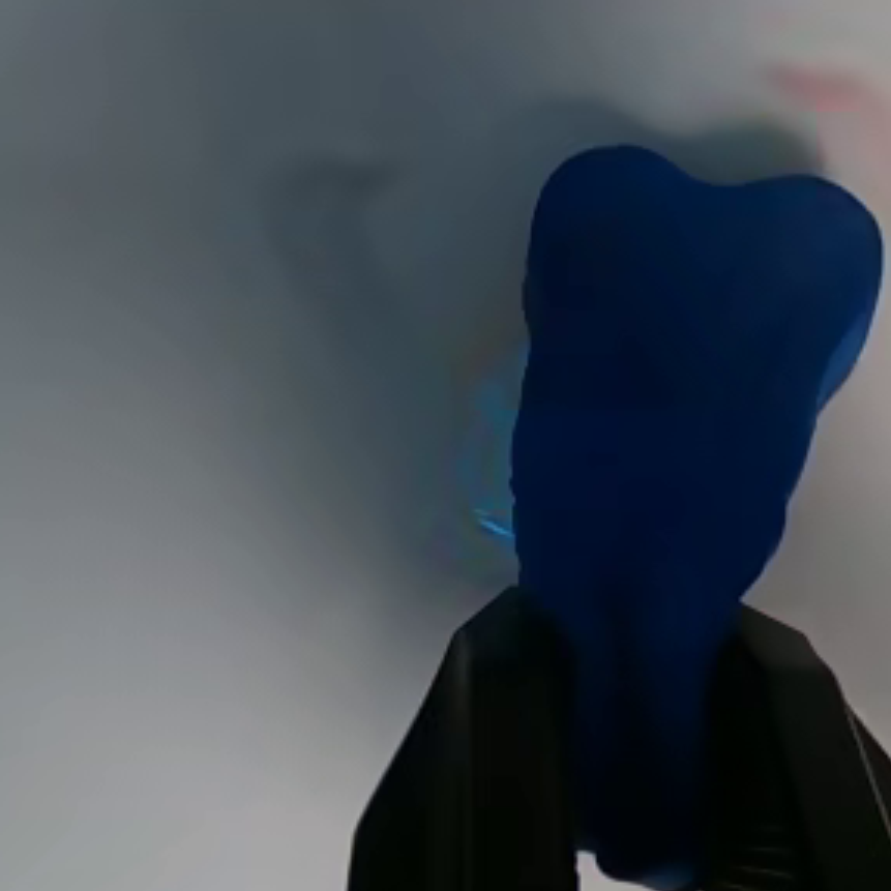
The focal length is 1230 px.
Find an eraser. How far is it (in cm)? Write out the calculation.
Position in the image: (690, 402)
Edges: (607, 870), (717, 183)
Span in pixels = sqrt((717 - 607)^2 + (870 - 183)^2) = 696 px
Physical span ≈ 7.0 cm
Distance = focal length * physical span / span in pixels = 1230 * 7.0 / 696 = 12.4 cm
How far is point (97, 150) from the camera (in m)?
0.14
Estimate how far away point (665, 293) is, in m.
0.12
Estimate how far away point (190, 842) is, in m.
0.17
